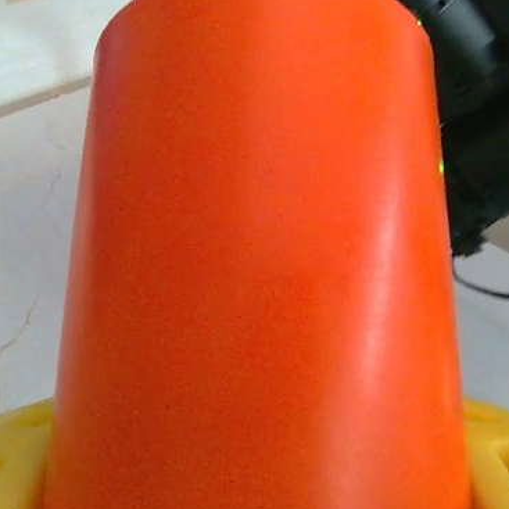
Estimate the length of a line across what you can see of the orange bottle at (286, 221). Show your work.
Actual size ≈ 4.9 cm
Opposite edges: (74, 221), (447, 221)
Size in the image = 447 - 74 = 373 px
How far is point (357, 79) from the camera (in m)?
0.066
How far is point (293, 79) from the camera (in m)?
0.063
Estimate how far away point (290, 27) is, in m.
0.065
